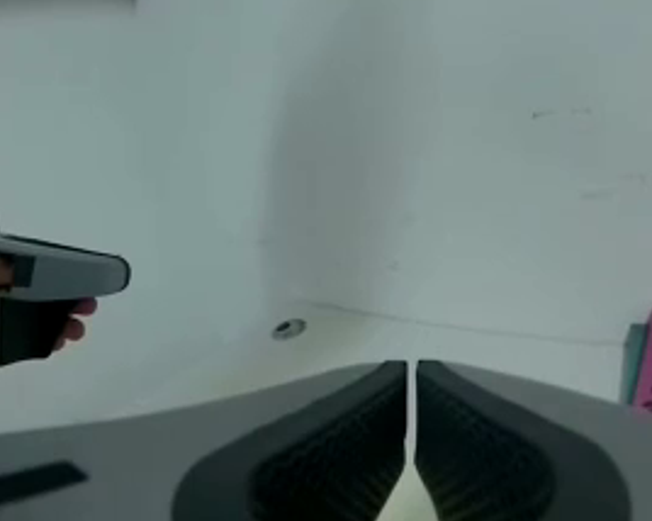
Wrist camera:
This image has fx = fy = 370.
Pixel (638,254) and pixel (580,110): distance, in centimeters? Straight line: 19.0 centimeters.
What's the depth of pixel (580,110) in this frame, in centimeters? Roughly 32.2 centimeters from the viewpoint.
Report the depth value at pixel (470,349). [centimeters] Pixel (470,349) sits about 52.3 centimeters away.
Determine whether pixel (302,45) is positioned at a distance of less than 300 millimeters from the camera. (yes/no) No
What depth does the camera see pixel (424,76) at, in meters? Estimated at 0.431 meters.
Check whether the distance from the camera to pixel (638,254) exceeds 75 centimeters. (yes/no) No
